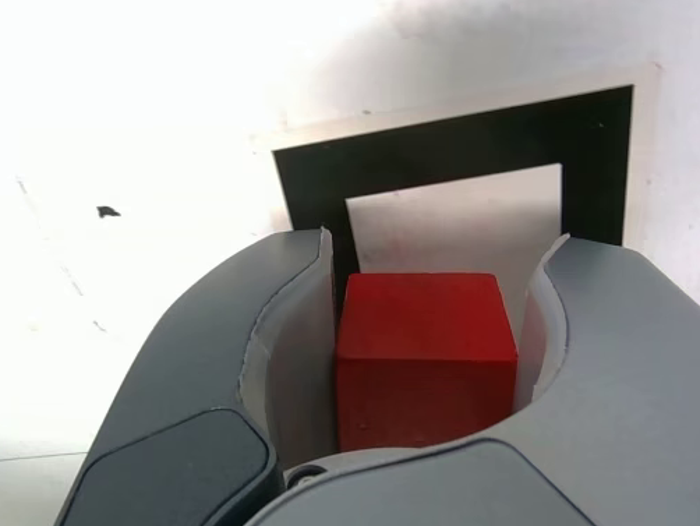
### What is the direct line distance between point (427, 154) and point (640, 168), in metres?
Best guess: 0.060 metres.

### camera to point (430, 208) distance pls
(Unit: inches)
It's roughly 6.5 inches from the lens.

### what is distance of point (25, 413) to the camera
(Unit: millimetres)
Roughly 211 millimetres from the viewpoint.

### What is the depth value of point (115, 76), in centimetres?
Point (115, 76) sits about 14.8 centimetres away.

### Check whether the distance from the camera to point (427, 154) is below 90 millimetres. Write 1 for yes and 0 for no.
0

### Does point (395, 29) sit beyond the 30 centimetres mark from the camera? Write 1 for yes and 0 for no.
0

